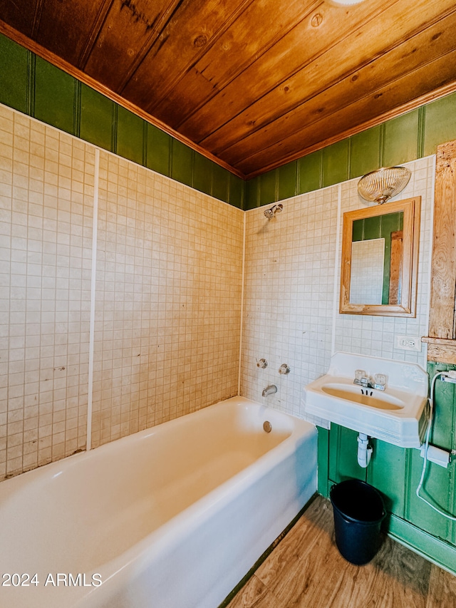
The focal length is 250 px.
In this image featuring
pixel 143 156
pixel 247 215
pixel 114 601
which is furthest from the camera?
pixel 247 215

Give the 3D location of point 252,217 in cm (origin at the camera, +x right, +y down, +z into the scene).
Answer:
(22, -78, 221)

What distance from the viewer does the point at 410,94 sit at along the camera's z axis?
1.35 m

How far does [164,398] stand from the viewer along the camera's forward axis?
173 cm

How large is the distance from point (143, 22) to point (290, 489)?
247cm

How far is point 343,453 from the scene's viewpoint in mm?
1629

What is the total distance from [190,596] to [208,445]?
91 cm

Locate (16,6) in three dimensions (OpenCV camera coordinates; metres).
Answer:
(-0.86, -1.21, 1.00)

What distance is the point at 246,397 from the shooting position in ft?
7.30

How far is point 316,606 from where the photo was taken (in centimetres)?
110

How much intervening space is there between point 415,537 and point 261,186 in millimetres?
2574

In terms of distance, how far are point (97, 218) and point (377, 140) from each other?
1758 millimetres

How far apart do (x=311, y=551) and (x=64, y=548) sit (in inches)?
49.4

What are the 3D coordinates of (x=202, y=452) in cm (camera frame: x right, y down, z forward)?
(-19, 111, 184)

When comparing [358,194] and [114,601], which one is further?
[358,194]

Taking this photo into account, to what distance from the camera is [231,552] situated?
1124mm

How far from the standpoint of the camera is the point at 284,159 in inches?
77.2

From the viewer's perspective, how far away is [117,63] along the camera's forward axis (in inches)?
48.1

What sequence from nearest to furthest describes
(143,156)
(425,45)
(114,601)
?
(114,601) < (425,45) < (143,156)

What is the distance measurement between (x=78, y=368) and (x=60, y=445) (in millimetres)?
408

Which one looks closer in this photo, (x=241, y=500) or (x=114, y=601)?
(x=114, y=601)

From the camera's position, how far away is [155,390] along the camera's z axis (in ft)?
5.50
